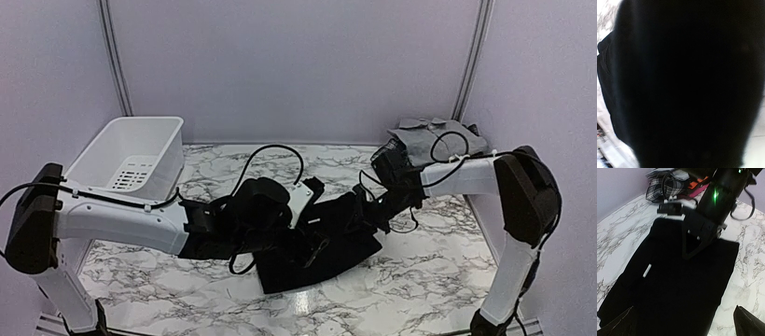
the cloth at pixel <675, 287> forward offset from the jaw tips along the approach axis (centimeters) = 13.5
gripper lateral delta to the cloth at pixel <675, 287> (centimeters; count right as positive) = -2.0
